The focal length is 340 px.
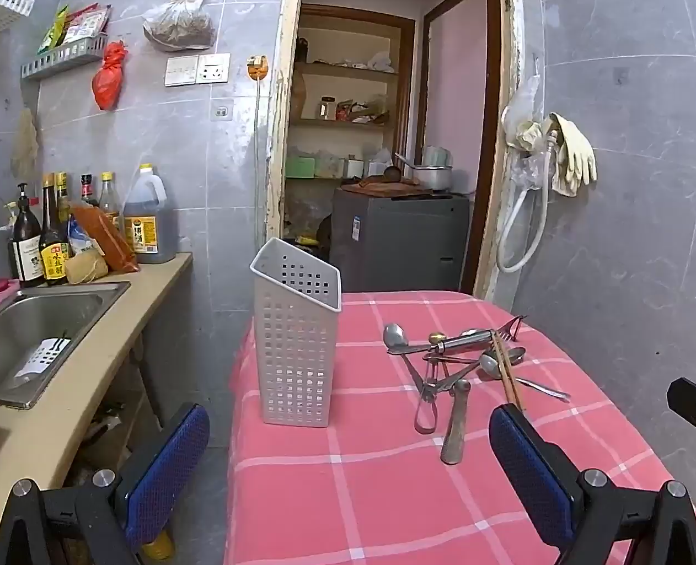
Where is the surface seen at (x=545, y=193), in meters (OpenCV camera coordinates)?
(0.571, -0.270, 0.846)

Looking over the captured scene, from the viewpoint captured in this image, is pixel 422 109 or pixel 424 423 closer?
pixel 424 423

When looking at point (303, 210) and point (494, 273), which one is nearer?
point (494, 273)

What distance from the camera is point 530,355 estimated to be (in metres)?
0.456

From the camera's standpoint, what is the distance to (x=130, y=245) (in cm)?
73.5

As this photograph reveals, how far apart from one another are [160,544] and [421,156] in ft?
7.141

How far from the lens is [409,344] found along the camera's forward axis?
499mm

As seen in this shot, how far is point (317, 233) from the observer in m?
1.935

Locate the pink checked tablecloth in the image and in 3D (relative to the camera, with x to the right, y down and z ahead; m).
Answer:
[383,502], at (0.029, 0.177, 0.232)

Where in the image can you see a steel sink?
(19, 332)

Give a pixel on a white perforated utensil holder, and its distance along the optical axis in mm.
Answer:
(295, 335), 285 mm

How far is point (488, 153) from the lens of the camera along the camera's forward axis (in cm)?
102.1

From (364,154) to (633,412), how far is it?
207.7cm

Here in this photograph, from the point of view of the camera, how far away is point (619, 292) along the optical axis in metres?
0.670

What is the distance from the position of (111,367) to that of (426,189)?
1.323 m

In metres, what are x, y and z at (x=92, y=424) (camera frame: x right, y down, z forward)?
(-0.641, 0.338, 0.613)

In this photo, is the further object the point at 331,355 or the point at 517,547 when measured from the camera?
the point at 331,355

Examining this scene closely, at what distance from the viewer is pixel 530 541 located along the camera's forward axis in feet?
0.593

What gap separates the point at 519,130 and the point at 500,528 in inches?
40.78

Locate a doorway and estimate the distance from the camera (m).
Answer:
(387, 144), 2.145 m

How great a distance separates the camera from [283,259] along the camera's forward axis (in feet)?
1.218
